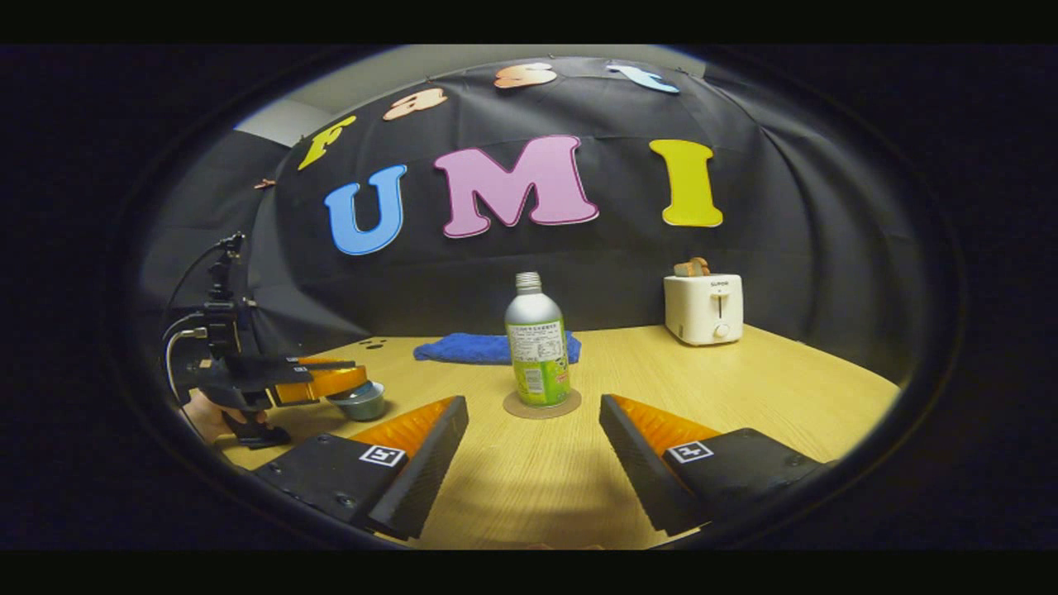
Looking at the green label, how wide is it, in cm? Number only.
5.7
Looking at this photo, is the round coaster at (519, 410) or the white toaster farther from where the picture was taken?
white toaster
